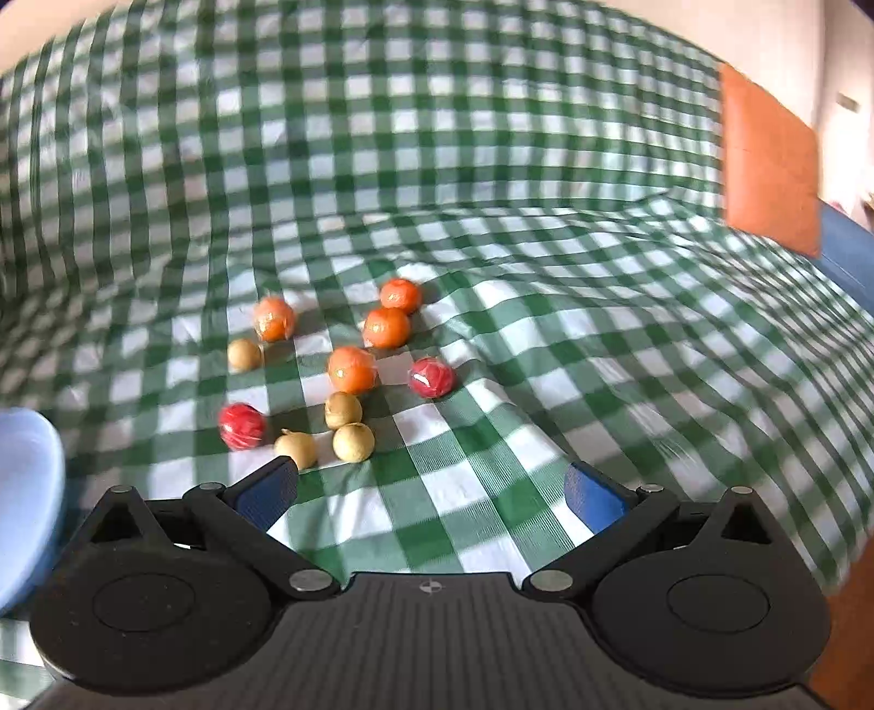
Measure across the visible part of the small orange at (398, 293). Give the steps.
Physical size ≈ 4.0 cm
Endpoints: (381, 288), (421, 301)
Size in pixels = sqrt((421 - 381)^2 + (301 - 288)^2) = 42 px
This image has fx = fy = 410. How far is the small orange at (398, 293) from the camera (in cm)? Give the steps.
Depth = focal length * physical size / size in pixels = 410 * 4.0 / 42 = 39.0 cm
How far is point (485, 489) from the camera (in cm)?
24.1
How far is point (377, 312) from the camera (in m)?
0.34
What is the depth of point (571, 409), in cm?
29.8
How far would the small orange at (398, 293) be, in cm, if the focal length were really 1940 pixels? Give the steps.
Depth = focal length * physical size / size in pixels = 1940 * 4.0 / 42 = 184.8 cm
